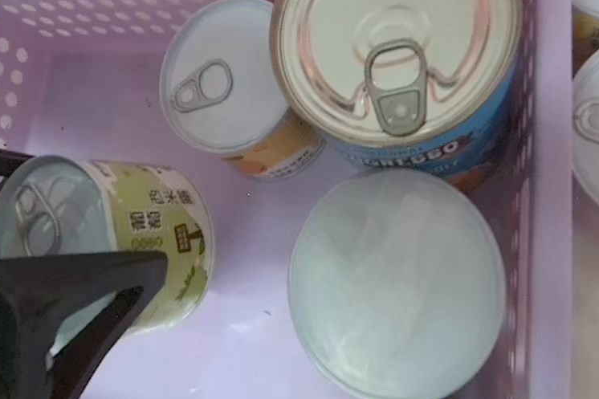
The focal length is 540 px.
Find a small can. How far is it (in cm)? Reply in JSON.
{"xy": [396, 27], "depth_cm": 19.2}
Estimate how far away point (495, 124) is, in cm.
20.4
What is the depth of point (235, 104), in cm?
26.1
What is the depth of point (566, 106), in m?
0.19
